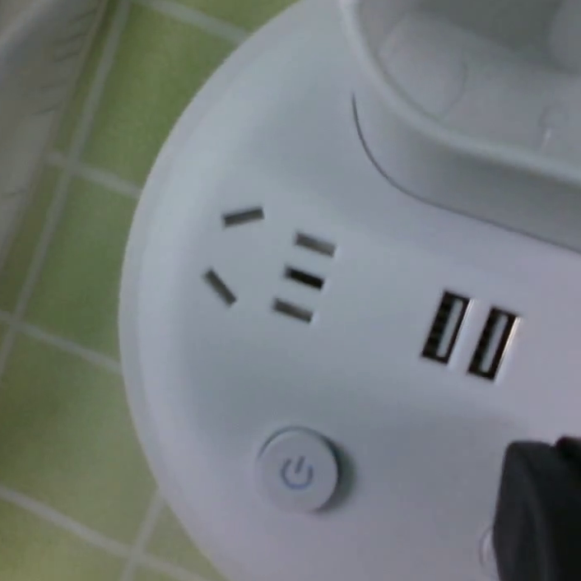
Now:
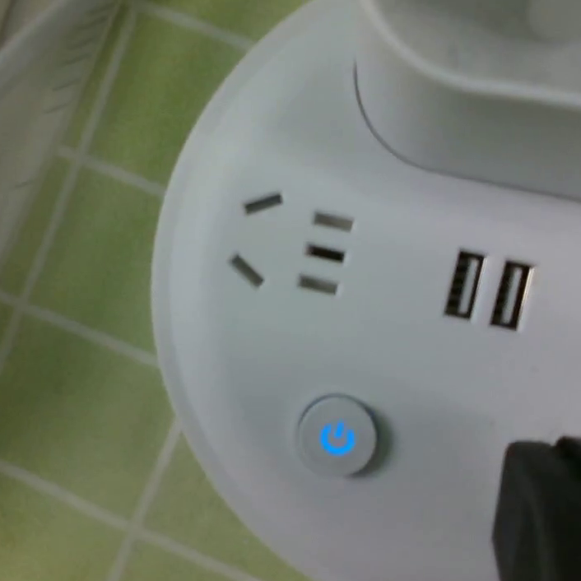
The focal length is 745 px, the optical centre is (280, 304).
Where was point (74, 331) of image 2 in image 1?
[69, 348]
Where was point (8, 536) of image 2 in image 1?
[8, 561]
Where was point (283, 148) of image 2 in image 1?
[273, 157]
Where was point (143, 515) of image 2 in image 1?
[144, 541]
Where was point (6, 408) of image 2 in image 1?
[2, 429]
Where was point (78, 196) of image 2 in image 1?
[70, 206]
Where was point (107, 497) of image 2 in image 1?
[106, 522]
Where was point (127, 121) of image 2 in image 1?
[119, 126]
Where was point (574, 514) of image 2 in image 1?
on the gripper
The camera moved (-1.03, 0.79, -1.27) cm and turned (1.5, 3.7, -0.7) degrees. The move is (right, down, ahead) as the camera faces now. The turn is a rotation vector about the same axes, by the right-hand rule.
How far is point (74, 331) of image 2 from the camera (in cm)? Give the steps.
In image 1: (69, 348)
Lens distortion: small
Without the rotation = (69, 348) rotated by (-1.5, -3.7, 0.7) degrees = (15, 366)
Shift in x = 15 - 74 = -59 px
Pixels from centre = 15 - 280 = -265 px
Depth = (focal length · move right - pixels from centre · move ahead) / shift = (745 · (-1.03) - (-265) · (-1.27)) / (-59) = (-767.35 - 336.55) / (-59) = -1103.9 / (-59) = 18.7 cm
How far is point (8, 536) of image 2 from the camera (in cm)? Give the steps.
In image 1: (8, 561)
Lens distortion: small
Without the rotation = (8, 561) rotated by (-1.5, -3.7, 0.7) degrees = (-54, 586)
Shift in x = -54 - 8 = -62 px
Pixels from centre = -54 - 280 = -334 px
Depth = (focal length · move right - pixels from centre · move ahead) / shift = (745 · (-1.03) - (-334) · (-1.27)) / (-62) = (-767.35 - 424.18) / (-62) = -1191.53 / (-62) = 19.2 cm
